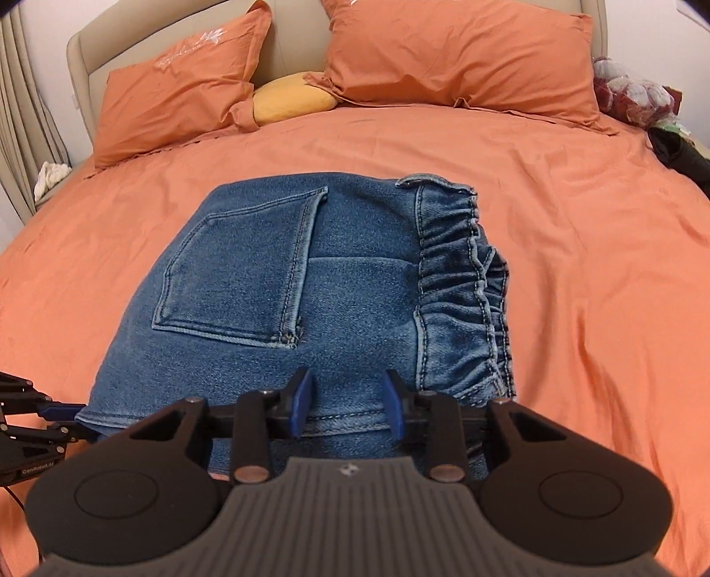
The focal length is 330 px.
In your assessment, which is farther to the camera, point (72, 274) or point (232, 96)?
point (232, 96)

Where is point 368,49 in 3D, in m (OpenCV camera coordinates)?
(0.028, -0.519, 0.536)

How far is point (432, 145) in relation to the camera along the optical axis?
1.408ft

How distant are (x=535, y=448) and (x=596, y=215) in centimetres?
34.4

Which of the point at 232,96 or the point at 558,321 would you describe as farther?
the point at 232,96

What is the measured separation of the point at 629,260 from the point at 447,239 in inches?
8.50

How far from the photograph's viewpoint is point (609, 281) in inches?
8.95

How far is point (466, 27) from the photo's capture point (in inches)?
18.13

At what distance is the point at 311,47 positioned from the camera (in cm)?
67.9

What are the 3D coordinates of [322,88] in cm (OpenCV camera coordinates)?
(-7.1, -46.3, 61.0)

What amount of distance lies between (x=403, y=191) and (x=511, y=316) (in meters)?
0.121

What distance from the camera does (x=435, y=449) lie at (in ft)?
0.212

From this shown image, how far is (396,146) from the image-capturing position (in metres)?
0.439

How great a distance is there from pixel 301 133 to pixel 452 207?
45.1cm

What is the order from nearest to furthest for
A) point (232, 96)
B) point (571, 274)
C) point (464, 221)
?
point (464, 221)
point (571, 274)
point (232, 96)

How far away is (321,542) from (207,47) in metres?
0.922

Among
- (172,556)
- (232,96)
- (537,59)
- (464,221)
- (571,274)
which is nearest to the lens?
(172,556)

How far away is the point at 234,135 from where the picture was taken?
63.8 cm

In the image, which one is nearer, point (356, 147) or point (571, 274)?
point (571, 274)

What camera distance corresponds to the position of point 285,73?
734 millimetres

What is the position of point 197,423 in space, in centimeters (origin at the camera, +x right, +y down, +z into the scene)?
(-4.0, 3.1, 7.4)

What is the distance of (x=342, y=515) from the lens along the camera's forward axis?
4.6 centimetres

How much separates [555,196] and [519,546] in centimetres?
37.2
